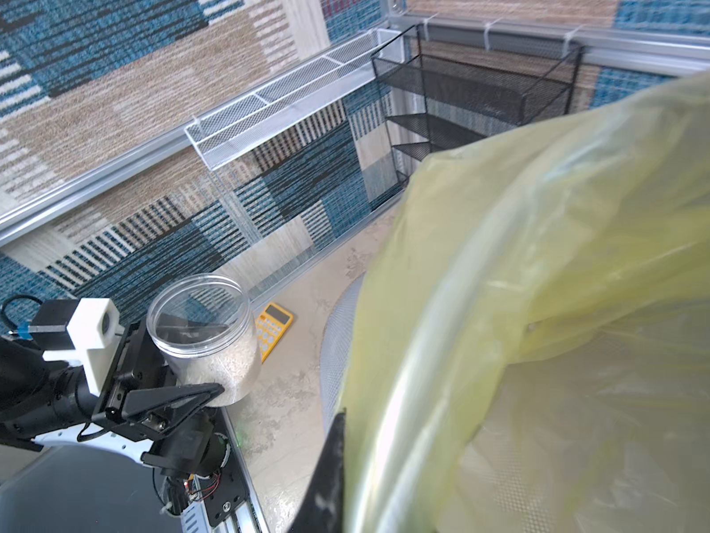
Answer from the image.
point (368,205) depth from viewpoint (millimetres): 925
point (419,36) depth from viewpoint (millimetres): 593
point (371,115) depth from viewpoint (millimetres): 765
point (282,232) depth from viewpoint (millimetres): 794
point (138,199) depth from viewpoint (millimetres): 574
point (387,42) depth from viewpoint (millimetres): 586
